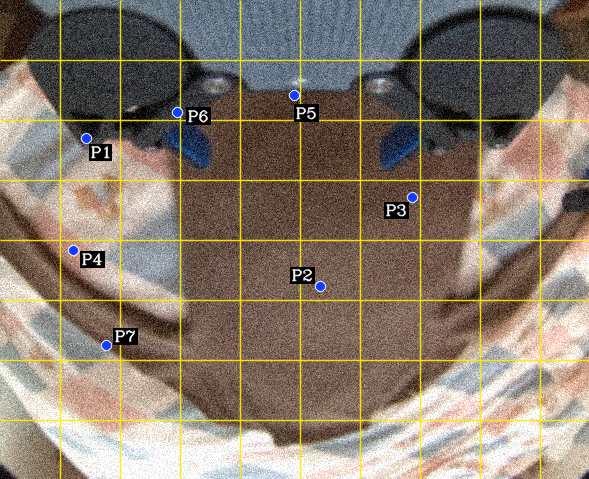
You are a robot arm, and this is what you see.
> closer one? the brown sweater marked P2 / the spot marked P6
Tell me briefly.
the spot marked P6
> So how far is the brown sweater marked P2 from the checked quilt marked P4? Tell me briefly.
Around 31.5cm.
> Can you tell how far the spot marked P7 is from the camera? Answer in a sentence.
It's about 30.6cm away.
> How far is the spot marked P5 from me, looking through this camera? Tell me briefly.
About 24.9cm.
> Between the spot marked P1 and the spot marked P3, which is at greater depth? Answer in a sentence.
The spot marked P3, it's more distant.
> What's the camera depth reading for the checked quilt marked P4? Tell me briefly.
Roughly 26.5cm from the viewpoint.
